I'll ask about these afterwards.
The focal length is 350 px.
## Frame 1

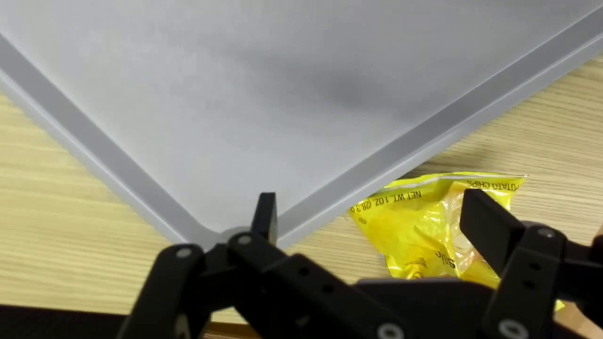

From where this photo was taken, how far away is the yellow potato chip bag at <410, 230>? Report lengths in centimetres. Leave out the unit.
28.0
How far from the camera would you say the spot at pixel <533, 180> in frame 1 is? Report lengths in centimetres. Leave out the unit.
28.2
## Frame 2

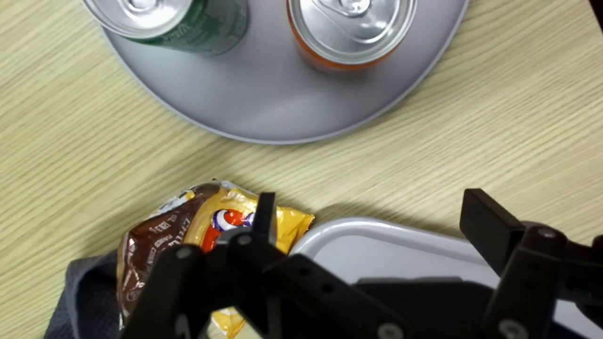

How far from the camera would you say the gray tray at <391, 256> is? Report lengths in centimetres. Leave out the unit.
28.1
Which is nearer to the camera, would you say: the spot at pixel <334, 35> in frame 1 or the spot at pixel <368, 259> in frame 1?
spot at pixel <334, 35> in frame 1
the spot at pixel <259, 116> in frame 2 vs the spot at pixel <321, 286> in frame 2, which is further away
spot at pixel <259, 116> in frame 2
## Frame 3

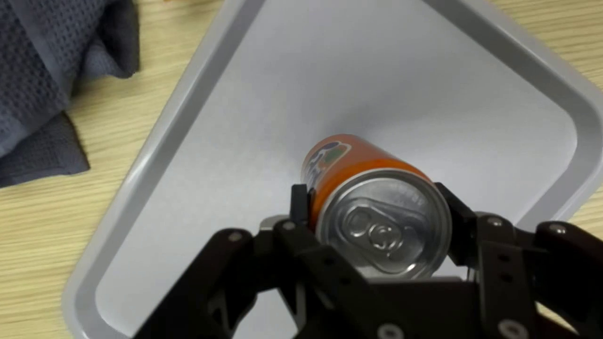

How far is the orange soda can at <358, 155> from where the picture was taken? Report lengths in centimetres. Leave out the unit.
15.6
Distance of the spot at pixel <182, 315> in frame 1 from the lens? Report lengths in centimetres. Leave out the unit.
8.6
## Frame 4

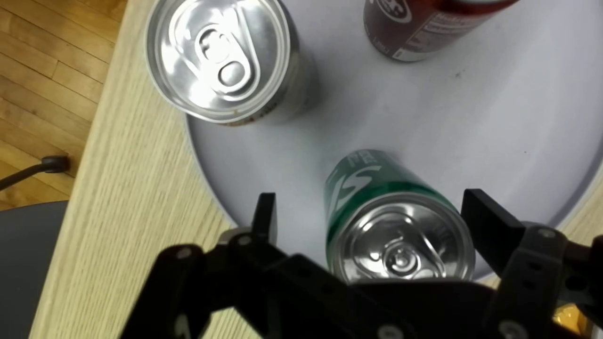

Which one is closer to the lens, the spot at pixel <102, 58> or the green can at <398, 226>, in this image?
green can at <398, 226>
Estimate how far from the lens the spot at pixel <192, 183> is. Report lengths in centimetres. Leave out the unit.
24.2
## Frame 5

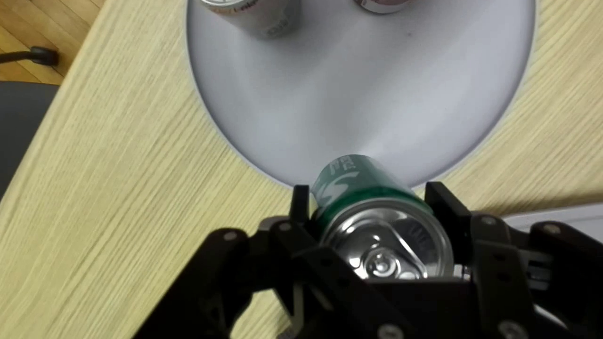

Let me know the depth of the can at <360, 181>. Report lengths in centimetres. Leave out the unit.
15.2
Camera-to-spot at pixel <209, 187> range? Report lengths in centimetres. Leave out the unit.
31.3
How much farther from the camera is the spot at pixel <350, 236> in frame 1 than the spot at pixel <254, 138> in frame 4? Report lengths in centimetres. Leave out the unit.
7.1
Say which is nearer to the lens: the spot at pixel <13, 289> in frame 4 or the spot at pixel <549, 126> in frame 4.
spot at pixel <549, 126> in frame 4
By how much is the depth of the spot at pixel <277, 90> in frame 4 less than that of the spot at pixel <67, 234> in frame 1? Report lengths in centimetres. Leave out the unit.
16.6
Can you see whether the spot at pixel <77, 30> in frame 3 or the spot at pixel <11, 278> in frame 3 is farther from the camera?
spot at pixel <11, 278> in frame 3
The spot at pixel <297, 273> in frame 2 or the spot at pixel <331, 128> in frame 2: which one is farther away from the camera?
spot at pixel <331, 128> in frame 2
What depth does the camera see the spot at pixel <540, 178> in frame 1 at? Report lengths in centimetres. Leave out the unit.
28.1
